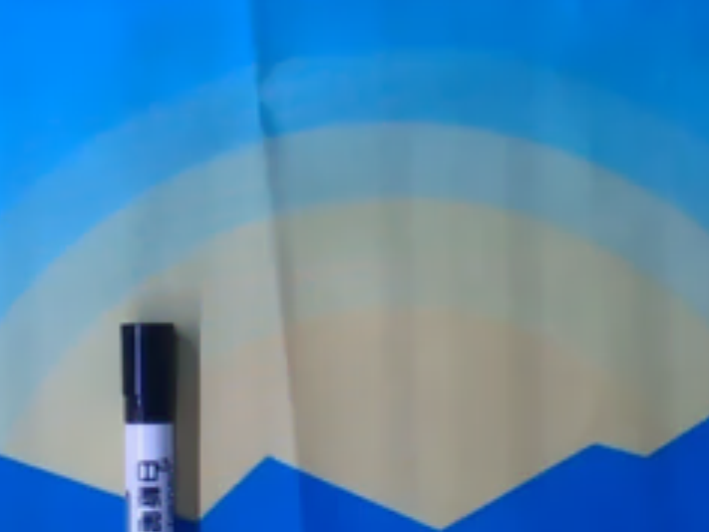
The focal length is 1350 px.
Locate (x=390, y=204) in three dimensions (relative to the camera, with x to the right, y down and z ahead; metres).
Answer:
(0.011, -0.019, 0.429)

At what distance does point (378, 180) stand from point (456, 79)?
40 millimetres

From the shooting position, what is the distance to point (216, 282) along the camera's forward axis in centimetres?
42.3

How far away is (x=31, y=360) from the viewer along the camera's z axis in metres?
0.417

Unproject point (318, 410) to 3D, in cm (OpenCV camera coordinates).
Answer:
(-1.1, 4.6, 42.2)

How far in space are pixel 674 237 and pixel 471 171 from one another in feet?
0.222

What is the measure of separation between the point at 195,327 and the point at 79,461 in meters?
0.056

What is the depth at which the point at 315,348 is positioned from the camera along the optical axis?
1.390ft

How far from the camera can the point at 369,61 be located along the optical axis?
432mm

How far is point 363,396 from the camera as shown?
424 mm

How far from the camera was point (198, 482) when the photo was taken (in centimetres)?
41.8

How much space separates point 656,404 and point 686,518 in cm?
3.7

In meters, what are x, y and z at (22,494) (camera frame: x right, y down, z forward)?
(-0.104, 0.071, 0.414)

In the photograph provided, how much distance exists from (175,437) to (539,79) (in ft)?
0.530

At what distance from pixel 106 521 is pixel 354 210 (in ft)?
0.410

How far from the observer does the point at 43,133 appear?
42.2 cm

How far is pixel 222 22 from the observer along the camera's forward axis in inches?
16.90

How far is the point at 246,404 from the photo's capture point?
0.421 m
